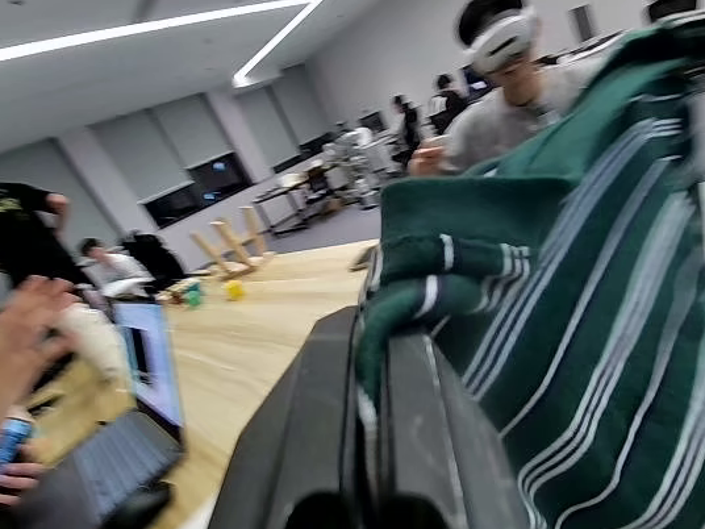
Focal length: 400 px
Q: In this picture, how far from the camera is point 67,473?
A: Looks like 25.6 inches.
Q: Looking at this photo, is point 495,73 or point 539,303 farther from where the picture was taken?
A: Point 495,73 is the more distant one.
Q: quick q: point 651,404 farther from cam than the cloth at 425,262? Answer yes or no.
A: yes
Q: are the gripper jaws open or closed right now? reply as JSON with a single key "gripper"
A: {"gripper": "closed"}
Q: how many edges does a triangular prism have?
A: 9 edges
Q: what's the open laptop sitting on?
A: a light wooden table
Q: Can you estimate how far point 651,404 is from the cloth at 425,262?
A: Around 3.6 inches.
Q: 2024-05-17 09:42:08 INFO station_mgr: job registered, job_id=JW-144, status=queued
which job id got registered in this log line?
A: The registered job id is JW-144.
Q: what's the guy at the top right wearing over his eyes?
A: a white VR-style headset
